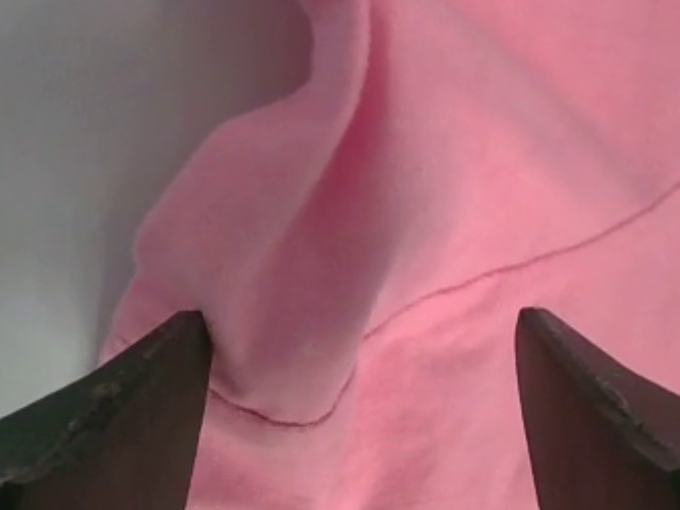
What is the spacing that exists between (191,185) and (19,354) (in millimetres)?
51

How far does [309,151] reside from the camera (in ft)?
0.499

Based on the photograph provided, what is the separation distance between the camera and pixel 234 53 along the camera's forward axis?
0.565 ft

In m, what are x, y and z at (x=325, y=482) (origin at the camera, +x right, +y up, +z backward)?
(-0.003, -0.051, -0.182)

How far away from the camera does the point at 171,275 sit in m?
0.159

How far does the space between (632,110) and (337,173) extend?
102mm

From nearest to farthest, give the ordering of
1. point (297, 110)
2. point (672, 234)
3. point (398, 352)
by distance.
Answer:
point (297, 110) < point (398, 352) < point (672, 234)

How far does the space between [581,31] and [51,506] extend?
17.4 centimetres

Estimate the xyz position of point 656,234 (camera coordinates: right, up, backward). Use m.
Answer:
(0.092, 0.006, -0.229)

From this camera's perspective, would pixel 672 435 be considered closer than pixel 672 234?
Yes

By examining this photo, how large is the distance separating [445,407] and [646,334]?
71mm

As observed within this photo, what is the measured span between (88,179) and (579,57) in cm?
12.6

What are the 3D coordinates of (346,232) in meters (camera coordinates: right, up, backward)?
(0.001, 0.005, -0.160)

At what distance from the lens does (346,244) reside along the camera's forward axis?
0.527ft

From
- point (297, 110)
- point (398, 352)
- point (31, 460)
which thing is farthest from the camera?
point (398, 352)

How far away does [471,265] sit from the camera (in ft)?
0.648

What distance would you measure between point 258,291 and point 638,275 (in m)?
0.125

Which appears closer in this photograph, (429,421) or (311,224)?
(311,224)

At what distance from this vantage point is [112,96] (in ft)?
0.539

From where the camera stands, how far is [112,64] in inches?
6.41

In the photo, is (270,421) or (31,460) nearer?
(31,460)

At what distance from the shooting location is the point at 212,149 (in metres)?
0.157

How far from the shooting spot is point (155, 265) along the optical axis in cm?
16.0
